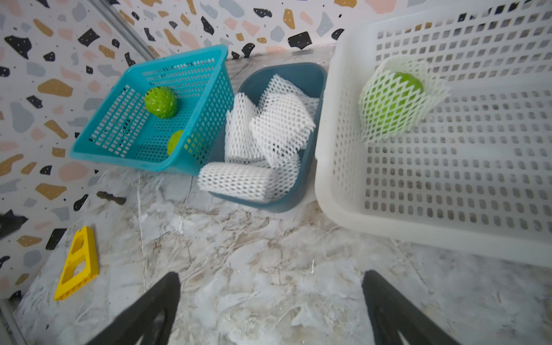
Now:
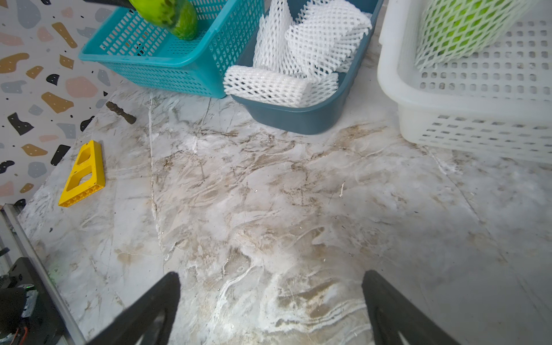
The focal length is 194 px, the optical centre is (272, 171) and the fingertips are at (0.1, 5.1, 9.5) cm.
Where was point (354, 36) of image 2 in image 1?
[303, 134]
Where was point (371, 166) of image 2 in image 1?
[336, 240]
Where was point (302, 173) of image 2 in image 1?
[277, 250]
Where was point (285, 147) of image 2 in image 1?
[261, 224]
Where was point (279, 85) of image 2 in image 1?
[246, 182]
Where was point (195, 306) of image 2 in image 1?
out of view
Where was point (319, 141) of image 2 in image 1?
[290, 216]
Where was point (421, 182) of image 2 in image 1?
[378, 254]
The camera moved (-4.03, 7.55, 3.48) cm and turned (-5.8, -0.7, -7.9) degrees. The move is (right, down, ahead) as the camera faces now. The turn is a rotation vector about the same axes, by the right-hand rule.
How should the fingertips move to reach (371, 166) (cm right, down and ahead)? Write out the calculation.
In image 1: (336, 240)
Lens distortion: small, but non-square pixels can throw off triangulation
Depth by eye ~ 22.7 cm
Right of the camera = (x - centre x) * depth / focal length = (371 - 272) * 22.7 / 194 = 11.6 cm
Down from the camera = (y - centre y) * depth / focal length = (166 - 171) * 22.7 / 194 = -0.6 cm
Offset = (right, down, depth) - fingertips = (11.6, -0.6, 22.7) - (0.1, 5.1, 9.5) = (11.5, -5.7, 13.2) cm
Would the fingertips close on that exact spot? no
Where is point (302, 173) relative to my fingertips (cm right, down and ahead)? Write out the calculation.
In image 1: (277, 250)
Lens distortion: small, but non-square pixels can throw off triangulation
Depth by eye ~ 25.2 cm
Right of the camera = (x - centre x) * depth / focal length = (302 - 272) * 25.2 / 194 = 3.9 cm
Down from the camera = (y - centre y) * depth / focal length = (173 - 171) * 25.2 / 194 = 0.3 cm
Offset = (right, down, depth) - fingertips = (3.9, 0.3, 25.2) - (0.1, 5.1, 9.5) = (3.8, -4.8, 15.7) cm
Would the fingertips close on that exact spot? no
